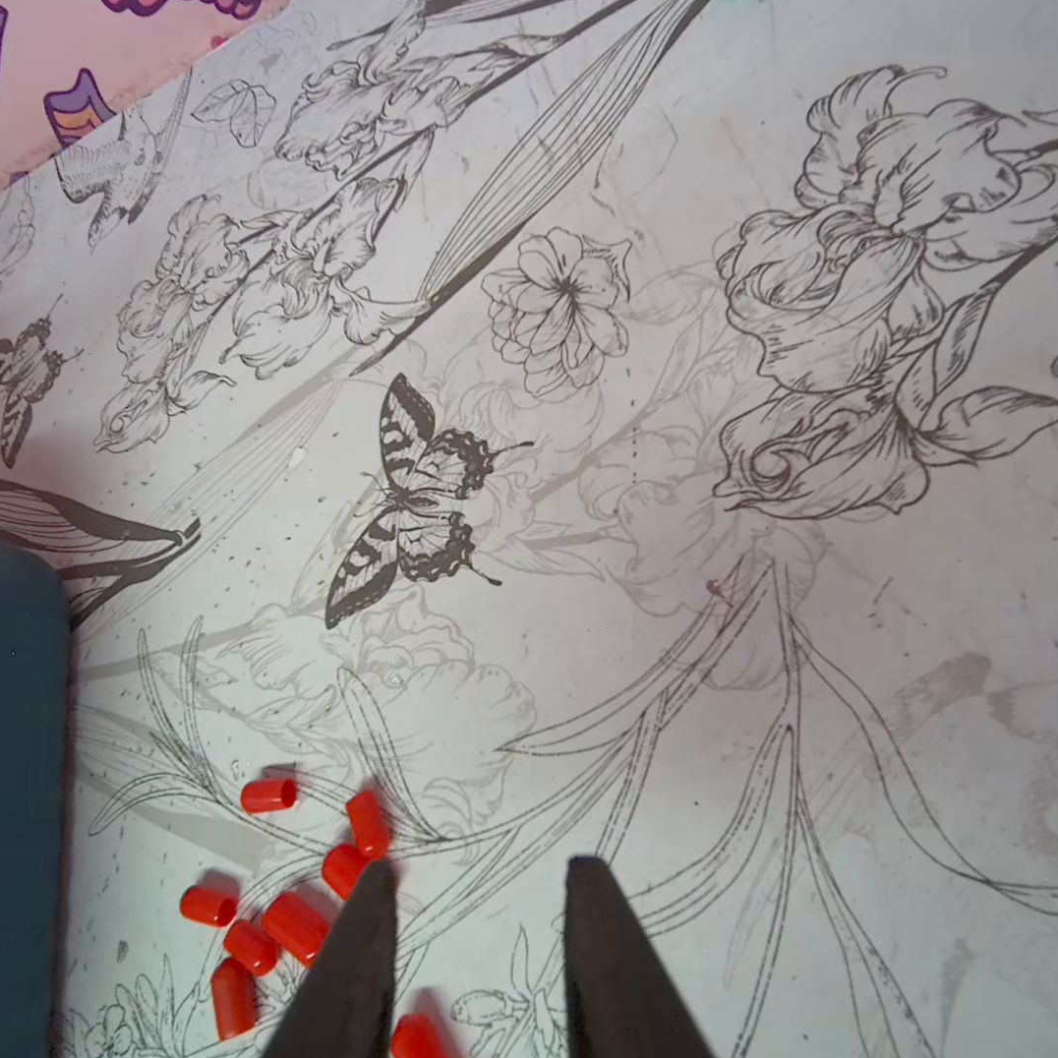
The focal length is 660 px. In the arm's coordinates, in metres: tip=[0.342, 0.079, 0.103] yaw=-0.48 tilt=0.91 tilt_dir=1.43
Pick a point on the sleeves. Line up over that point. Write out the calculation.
Sleeves: at (294, 923)
Where the gripper would land: (623, 855)
Error right in the image: about -0.099 m
Error up in the image: about -0.019 m
Image right, in the arm's axes = (cos(yaw), sin(yaw)) = (cos(-0.48), sin(-0.48)) = (0.887, -0.462)
Image up, in the arm's axes = (-sin(yaw), cos(yaw)) = (0.462, 0.887)
Move = error right * image right + error up * image up = -0.099 * (0.887, -0.462) + (-0.019) * (0.462, 0.887) = (-0.097, 0.029) m
Target = tip + move = (0.342, 0.079) + (-0.097, 0.029) = (0.245, 0.108) m
Distance to move = sqrt((-0.097)^2 + 0.029^2) = 0.101 m
Already lined up (within 0.02 m)? 0.101 >= 0.02, so no
